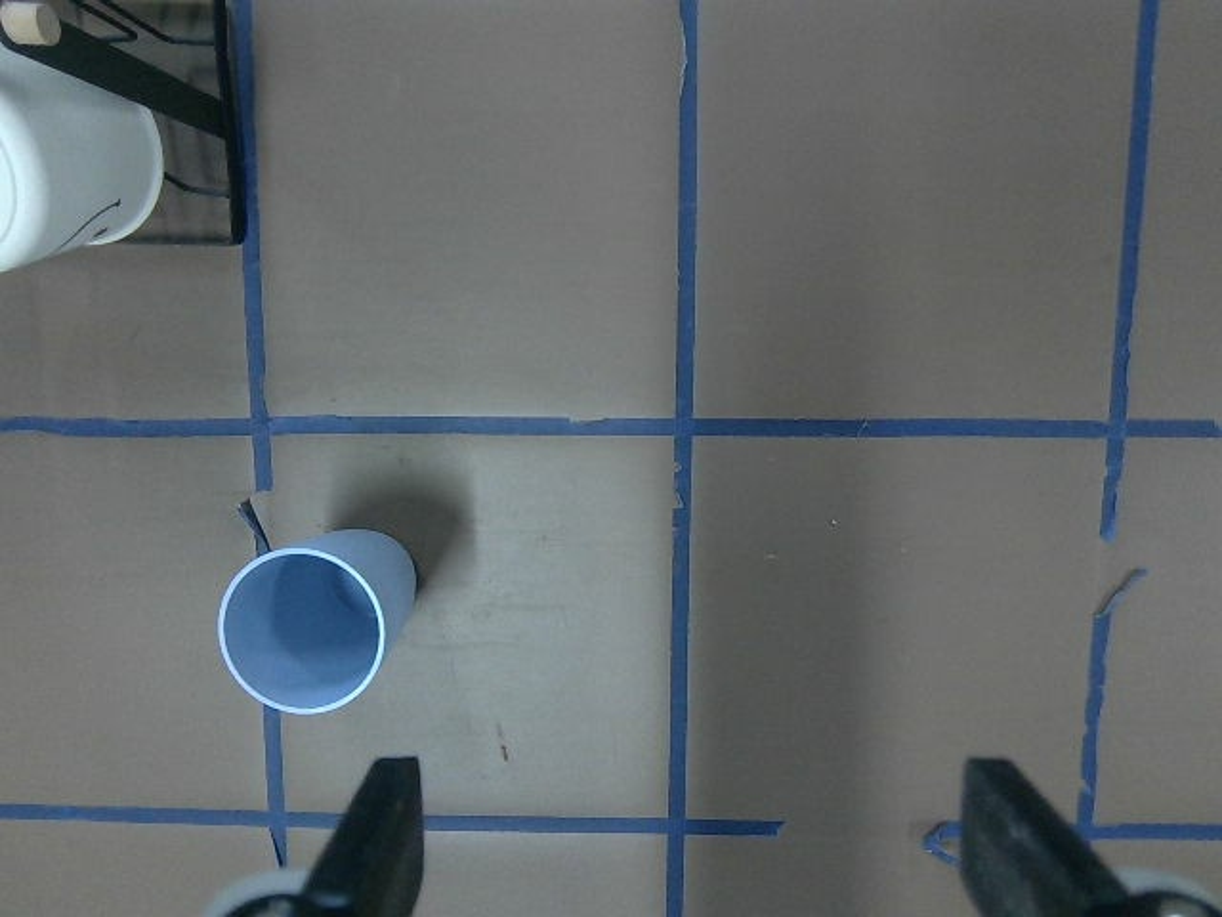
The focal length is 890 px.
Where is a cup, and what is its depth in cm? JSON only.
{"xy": [312, 616], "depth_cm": 49.1}
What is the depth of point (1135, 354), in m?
0.486
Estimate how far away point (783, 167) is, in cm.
47.8
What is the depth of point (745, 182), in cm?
48.0
